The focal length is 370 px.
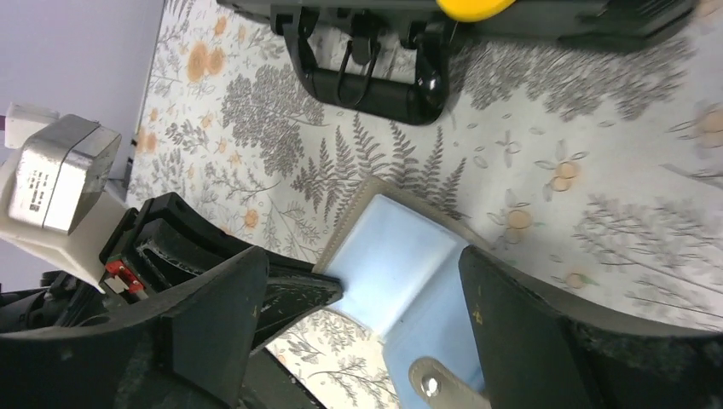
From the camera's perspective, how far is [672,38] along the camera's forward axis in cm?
17.0

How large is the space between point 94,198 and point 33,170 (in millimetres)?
31

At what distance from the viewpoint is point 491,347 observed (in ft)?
0.377

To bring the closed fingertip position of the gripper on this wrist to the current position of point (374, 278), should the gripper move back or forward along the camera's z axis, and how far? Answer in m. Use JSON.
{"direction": "forward", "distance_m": 0.090}

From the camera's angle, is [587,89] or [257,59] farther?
[257,59]

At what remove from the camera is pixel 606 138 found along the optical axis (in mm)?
185

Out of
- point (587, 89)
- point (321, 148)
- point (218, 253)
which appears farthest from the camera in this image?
point (321, 148)

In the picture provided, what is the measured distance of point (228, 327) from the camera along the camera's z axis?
10.9 cm

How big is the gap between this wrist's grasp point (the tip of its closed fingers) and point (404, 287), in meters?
0.095

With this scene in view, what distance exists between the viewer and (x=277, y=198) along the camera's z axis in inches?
13.19

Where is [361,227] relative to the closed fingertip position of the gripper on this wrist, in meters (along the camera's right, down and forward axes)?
(-0.002, -0.006, 0.080)

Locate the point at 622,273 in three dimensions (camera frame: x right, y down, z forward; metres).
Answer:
(0.127, 0.032, 0.180)

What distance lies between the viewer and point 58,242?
16.8 cm

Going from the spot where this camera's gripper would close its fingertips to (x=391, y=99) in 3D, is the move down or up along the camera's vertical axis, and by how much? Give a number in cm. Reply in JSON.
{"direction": "up", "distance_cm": 8.9}

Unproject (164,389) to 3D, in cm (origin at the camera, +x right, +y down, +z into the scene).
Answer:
(-4.1, 3.7, 7.5)

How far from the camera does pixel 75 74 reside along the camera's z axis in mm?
523

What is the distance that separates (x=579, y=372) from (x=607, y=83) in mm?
173

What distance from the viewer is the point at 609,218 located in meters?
0.183

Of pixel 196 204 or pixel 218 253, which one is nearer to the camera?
pixel 218 253

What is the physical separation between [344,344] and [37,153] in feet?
0.720

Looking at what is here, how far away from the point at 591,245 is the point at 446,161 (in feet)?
0.311

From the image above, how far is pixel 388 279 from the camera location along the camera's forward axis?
23.8 centimetres

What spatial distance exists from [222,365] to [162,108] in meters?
0.471

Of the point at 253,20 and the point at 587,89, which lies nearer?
the point at 587,89

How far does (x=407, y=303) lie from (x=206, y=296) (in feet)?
0.532

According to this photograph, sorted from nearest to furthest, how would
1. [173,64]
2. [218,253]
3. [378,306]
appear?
[218,253], [378,306], [173,64]

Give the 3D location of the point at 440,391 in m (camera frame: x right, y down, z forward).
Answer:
(0.036, 0.086, 0.173)
